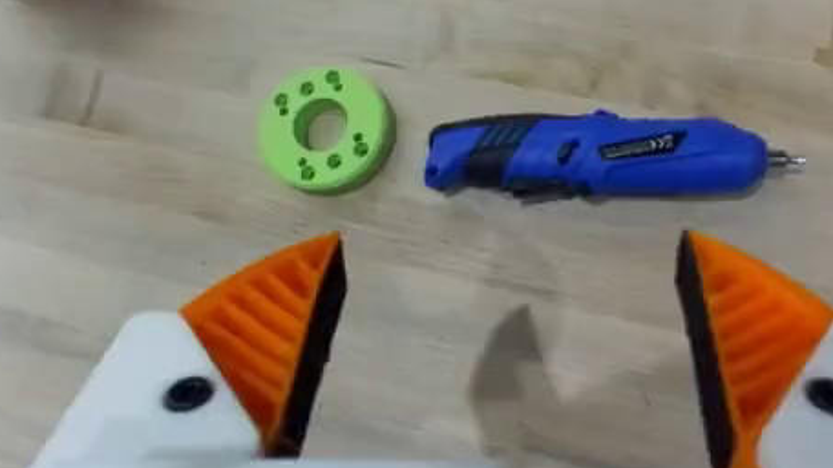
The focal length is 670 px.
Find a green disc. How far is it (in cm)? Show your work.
Pixel: (331, 169)
Edges: (281, 85), (371, 176)
Size in pixels = √((371 − 281)² + (176 − 85)²) = 128 px
Physical size ≈ 9.0 cm
Distance from the camera = focal length × physical size / size in pixels = 670 × 9.0 / 128 = 47.1 cm
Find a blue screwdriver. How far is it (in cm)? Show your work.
Pixel: (539, 156)
Edges: (428, 155), (786, 152)
Size in pixels = √((786 − 428)² + (155 − 152)²) = 358 px
Physical size ≈ 22.2 cm
Distance from the camera = focal length × physical size / size in pixels = 670 × 22.2 / 358 = 41.5 cm
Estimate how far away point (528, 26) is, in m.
0.464
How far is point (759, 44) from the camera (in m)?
0.438
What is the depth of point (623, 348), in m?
0.404
